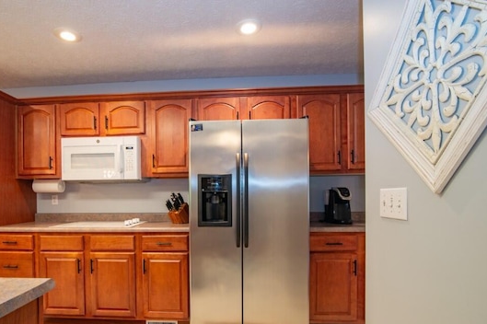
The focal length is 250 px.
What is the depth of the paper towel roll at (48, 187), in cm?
271.7
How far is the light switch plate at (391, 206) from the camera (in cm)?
96.0
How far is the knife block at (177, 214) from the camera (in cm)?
256.6
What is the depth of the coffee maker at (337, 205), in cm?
238.9
